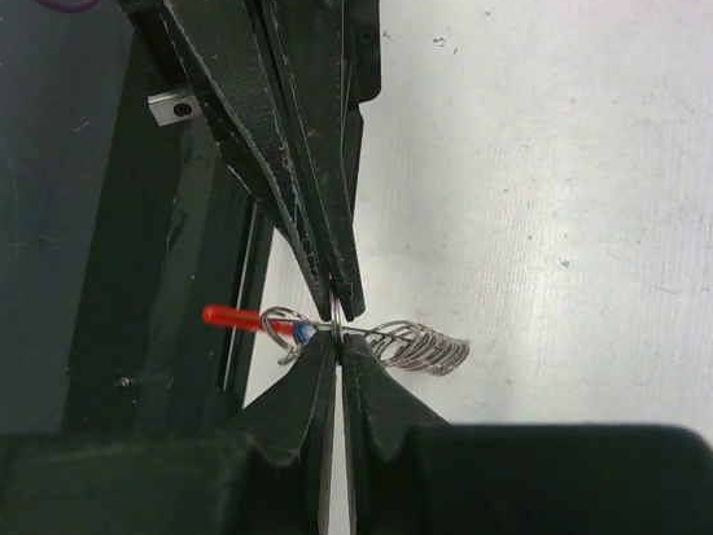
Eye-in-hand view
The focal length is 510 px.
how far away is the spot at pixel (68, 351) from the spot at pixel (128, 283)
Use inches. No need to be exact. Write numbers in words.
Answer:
three inches
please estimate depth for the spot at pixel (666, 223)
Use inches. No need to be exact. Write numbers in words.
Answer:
fourteen inches
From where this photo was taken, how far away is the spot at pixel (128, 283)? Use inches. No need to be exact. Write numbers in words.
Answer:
sixteen inches
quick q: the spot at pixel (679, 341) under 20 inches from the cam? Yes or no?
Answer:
yes
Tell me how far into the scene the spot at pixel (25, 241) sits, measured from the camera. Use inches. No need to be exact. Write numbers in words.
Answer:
seventeen inches
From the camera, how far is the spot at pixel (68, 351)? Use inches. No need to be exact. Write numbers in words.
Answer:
seventeen inches
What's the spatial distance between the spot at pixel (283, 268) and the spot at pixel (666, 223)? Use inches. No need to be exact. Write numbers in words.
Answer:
eleven inches
